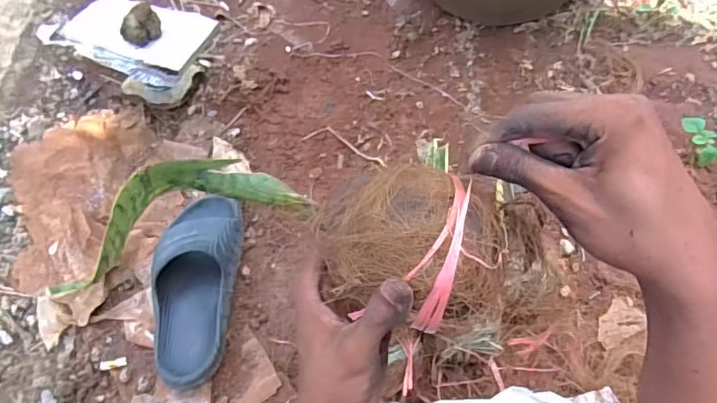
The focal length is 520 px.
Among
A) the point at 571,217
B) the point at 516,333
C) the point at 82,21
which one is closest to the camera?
the point at 571,217

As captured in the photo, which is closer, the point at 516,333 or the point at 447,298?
the point at 447,298

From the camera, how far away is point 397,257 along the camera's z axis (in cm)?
26.6

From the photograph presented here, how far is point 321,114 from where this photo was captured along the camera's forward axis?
92.9 cm

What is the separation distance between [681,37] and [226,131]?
84.8 centimetres

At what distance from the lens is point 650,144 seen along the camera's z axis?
0.796ft

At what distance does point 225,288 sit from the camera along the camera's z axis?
0.719 metres

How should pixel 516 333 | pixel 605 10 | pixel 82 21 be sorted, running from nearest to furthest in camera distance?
1. pixel 516 333
2. pixel 82 21
3. pixel 605 10

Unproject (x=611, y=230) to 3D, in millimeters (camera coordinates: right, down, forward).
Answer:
(123, 14, 249)

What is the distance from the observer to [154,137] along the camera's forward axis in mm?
928

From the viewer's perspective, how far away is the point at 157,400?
675 mm

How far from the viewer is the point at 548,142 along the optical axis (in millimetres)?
275

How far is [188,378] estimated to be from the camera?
65.7 centimetres

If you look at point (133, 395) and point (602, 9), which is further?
point (602, 9)

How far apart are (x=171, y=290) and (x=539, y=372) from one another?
0.508m

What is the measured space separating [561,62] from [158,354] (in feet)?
2.675

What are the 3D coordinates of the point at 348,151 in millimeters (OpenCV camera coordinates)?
(-16, -83, 870)

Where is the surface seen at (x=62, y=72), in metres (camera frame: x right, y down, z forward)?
(-0.562, -0.246, 1.016)

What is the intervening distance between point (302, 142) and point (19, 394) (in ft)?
1.797

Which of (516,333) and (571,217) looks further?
(516,333)

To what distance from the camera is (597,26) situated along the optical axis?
979 mm

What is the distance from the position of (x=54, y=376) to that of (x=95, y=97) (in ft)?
1.704

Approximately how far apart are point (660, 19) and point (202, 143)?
2.858 feet
